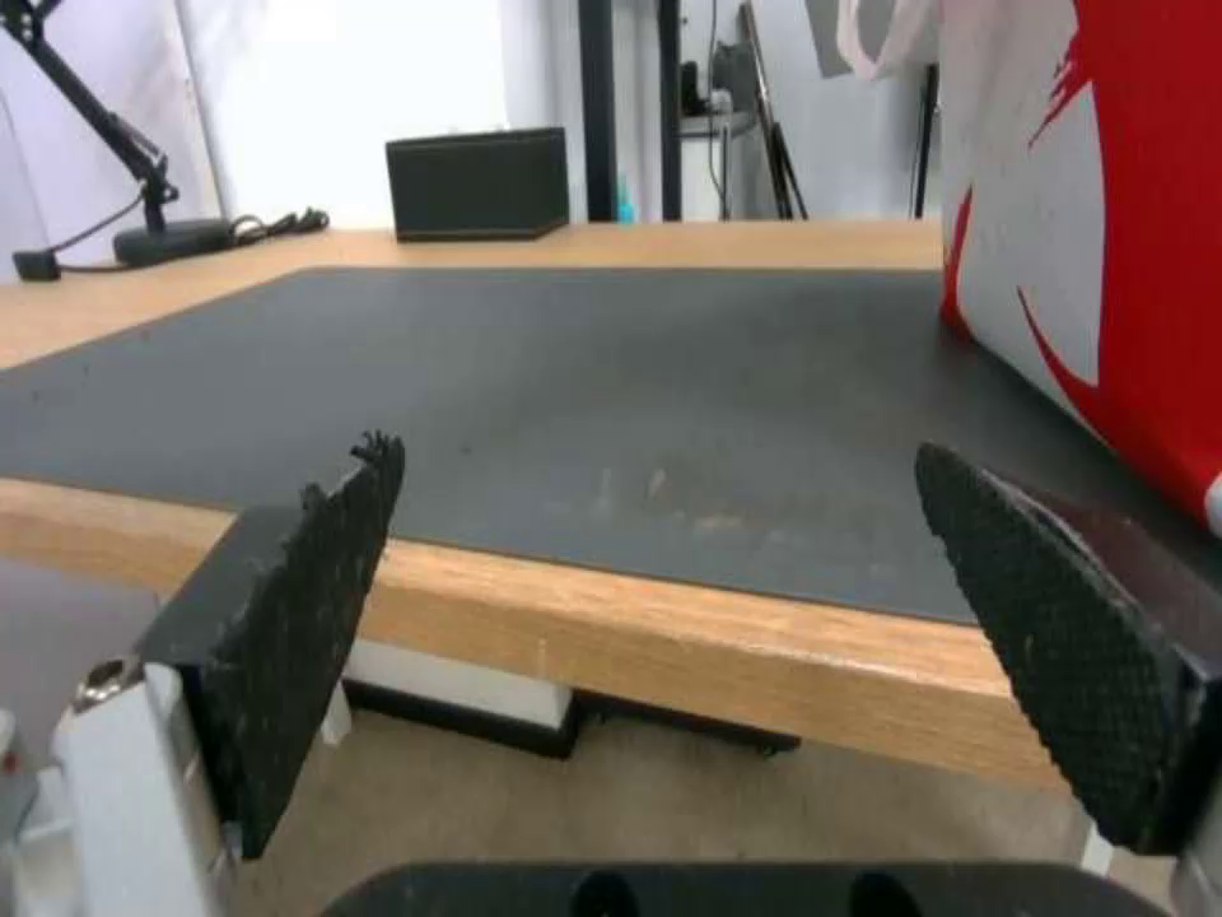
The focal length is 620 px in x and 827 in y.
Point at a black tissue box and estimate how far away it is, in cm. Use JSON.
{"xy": [465, 186], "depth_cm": 76.8}
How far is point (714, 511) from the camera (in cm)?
24.8
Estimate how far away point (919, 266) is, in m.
0.529
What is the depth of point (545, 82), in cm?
96.2
